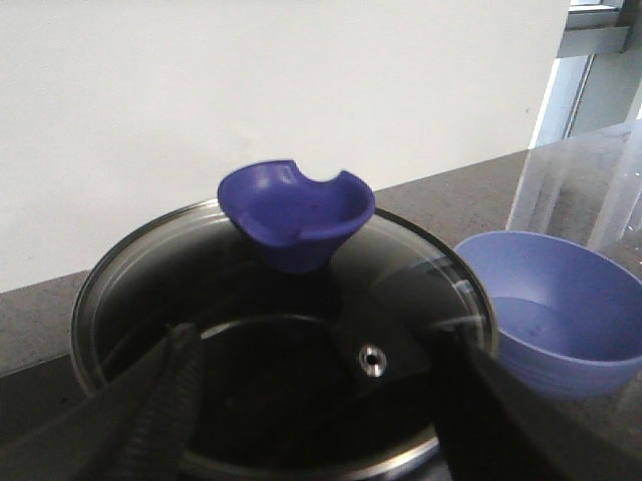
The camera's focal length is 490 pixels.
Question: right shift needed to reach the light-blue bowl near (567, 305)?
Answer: yes

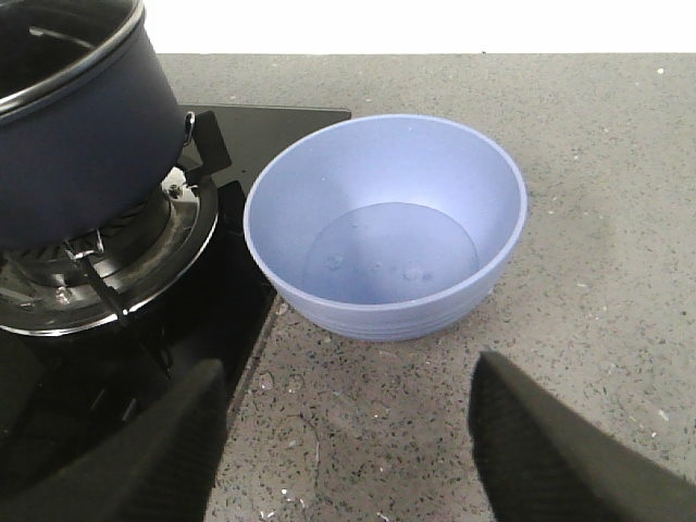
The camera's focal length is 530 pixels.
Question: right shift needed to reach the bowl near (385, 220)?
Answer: yes

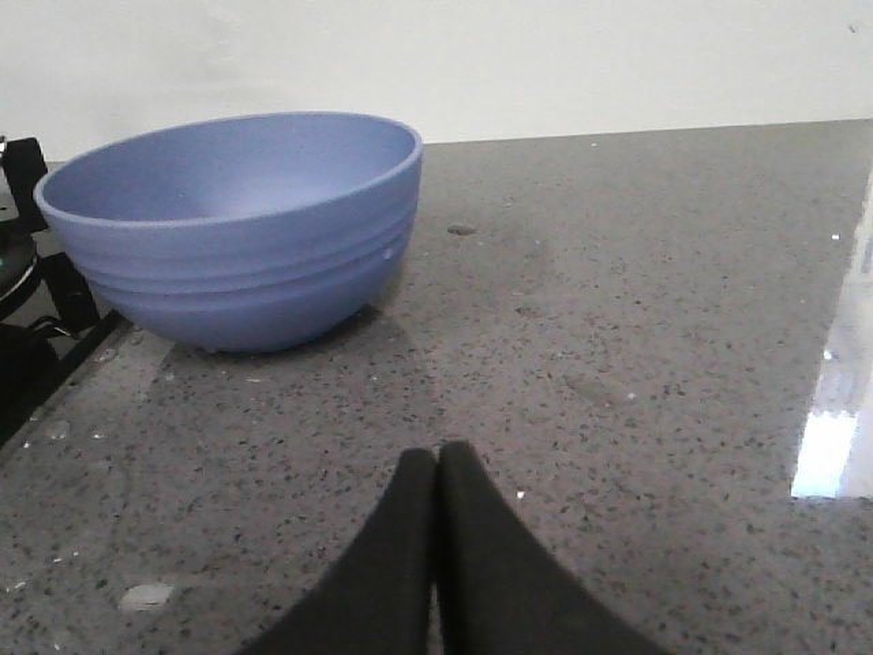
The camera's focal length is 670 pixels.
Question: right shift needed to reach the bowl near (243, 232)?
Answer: no

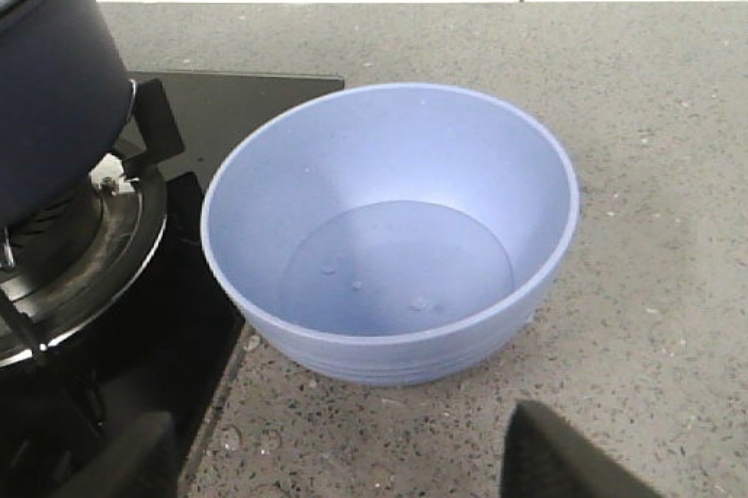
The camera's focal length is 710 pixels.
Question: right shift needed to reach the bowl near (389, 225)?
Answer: yes

